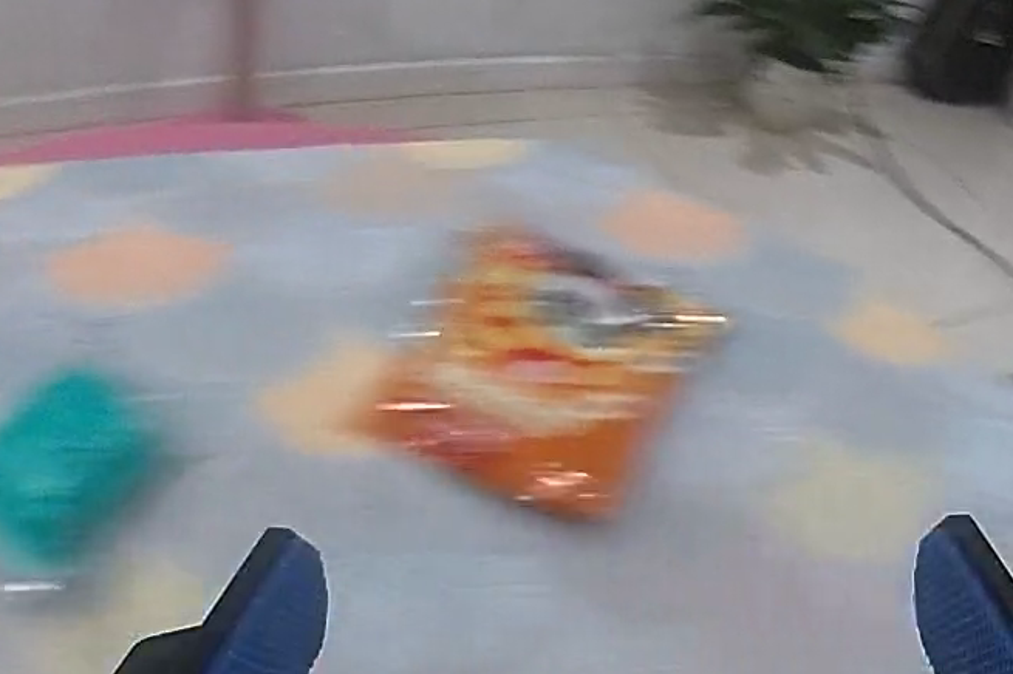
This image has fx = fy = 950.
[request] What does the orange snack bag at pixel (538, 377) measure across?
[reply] 7.5cm.
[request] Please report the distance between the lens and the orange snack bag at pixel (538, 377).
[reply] 26.3cm.
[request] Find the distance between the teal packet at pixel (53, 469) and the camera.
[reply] 18.6cm.
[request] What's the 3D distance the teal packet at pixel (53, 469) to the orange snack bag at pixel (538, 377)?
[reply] 13.2cm.
